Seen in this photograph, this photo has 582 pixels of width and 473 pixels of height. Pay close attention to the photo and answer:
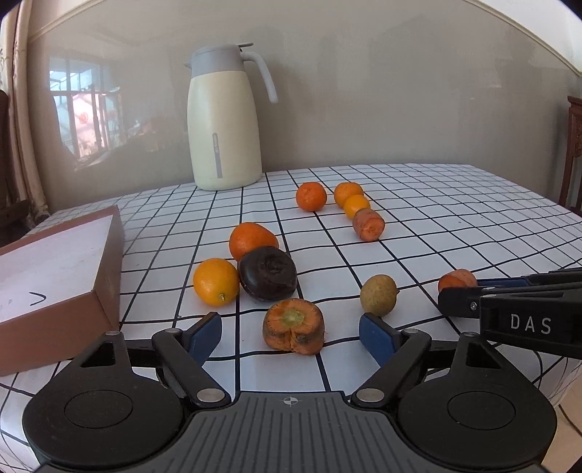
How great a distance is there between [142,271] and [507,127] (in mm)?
1005

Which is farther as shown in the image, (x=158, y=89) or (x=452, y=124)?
(x=452, y=124)

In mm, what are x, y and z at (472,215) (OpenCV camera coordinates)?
(249, -49, 311)

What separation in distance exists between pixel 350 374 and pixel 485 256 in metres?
0.195

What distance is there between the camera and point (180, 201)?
0.434 m

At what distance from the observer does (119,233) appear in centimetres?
27.9

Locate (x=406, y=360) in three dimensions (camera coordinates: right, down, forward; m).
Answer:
(0.036, 0.034, 0.074)

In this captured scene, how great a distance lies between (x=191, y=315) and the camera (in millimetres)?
183

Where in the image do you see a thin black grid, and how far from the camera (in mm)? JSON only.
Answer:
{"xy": [454, 218], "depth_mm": 305}

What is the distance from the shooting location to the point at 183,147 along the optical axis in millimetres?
538

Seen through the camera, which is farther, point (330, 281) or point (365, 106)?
point (365, 106)

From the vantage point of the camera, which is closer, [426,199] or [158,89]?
[426,199]

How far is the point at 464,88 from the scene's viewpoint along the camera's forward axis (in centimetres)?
53.5

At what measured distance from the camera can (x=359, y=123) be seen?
1.852 feet

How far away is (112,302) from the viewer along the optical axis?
0.171 meters

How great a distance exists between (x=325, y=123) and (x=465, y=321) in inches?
20.63

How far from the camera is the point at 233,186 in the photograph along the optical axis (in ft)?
1.502

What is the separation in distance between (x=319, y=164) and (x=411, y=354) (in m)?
0.571
